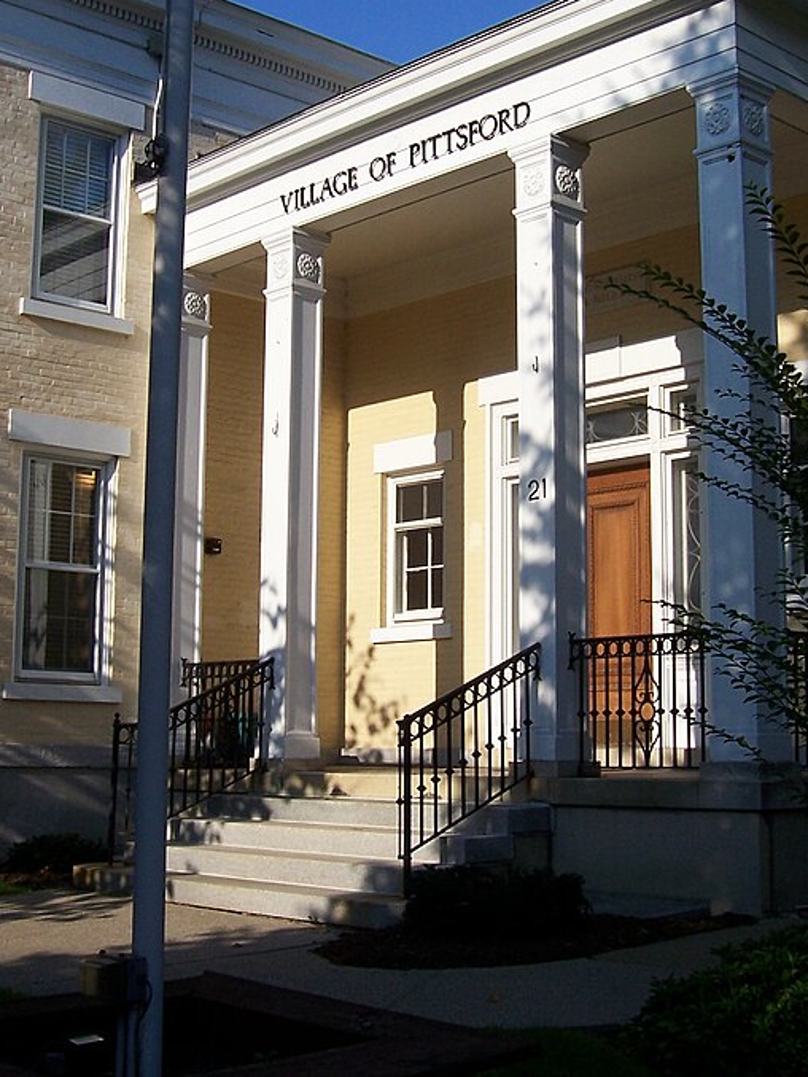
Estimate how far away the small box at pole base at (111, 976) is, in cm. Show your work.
Edges: (80, 978), (147, 978)
True span ≈ 19.5 cm
Span in pixels = 147 - 80 = 67 px
Focal length ≈ 1600 px
Depth = focal length × true span / span in pixels = 1600 × 19.5 / 67 = 465.7 cm
